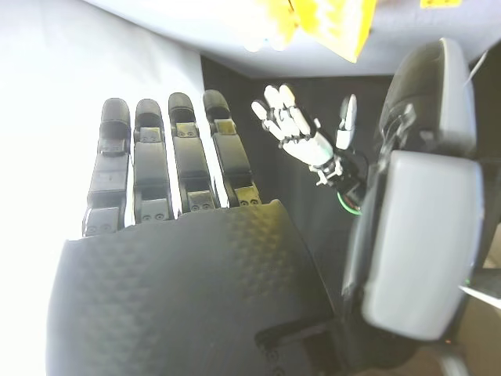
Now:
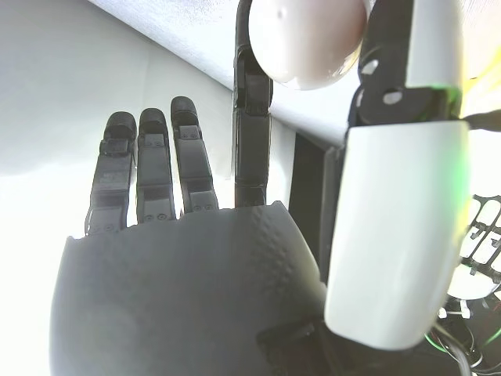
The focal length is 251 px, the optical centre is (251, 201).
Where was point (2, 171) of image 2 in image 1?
out of view
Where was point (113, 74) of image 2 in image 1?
out of view
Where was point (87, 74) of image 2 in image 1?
out of view
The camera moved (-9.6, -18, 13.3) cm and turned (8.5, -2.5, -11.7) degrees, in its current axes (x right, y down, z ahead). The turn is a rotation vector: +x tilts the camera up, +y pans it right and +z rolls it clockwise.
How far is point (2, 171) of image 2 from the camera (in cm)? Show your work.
In image 1: out of view, so can't triangulate
Depth by eye ≈ 17.0 cm
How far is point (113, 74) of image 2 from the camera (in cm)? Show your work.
In image 1: out of view, so can't triangulate
Depth by eye ≈ 22.2 cm
